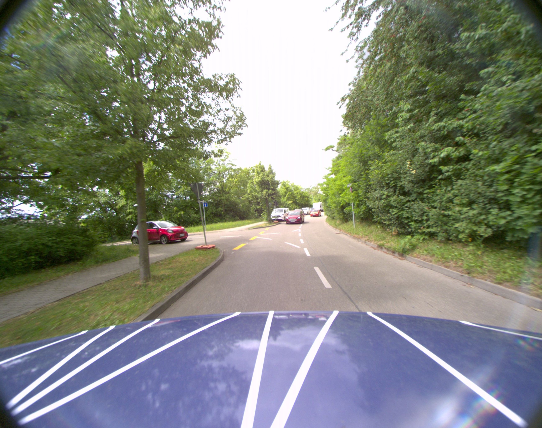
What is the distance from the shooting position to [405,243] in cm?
669

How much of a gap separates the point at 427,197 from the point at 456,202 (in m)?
0.78

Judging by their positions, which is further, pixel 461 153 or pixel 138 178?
pixel 461 153

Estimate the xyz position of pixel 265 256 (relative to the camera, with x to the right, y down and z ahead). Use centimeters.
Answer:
(-25, 158, 749)

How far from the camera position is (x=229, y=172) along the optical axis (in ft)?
103

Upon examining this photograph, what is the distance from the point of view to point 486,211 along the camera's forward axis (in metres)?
4.44

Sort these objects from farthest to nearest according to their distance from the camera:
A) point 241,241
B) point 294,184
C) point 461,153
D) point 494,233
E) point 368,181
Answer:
point 294,184 → point 241,241 → point 368,181 → point 461,153 → point 494,233

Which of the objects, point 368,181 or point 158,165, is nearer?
point 158,165

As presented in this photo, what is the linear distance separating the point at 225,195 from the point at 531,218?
89.4ft

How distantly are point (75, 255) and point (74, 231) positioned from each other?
0.80 metres

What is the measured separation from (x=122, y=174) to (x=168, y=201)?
24.0m

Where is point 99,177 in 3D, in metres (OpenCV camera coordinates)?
(-3.40, -0.75, 3.75)

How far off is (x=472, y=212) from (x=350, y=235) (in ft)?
22.5

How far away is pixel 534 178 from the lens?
10.2 feet

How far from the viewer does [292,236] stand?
12802 mm

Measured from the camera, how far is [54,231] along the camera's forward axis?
244 inches

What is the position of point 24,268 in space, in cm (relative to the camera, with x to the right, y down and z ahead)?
(-675, 143, 519)

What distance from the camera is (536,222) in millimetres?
2936

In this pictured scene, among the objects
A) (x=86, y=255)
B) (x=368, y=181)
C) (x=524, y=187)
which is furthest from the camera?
(x=368, y=181)

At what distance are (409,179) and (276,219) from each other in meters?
20.1

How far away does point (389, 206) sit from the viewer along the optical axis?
23.3 ft

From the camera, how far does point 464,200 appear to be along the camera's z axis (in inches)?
174
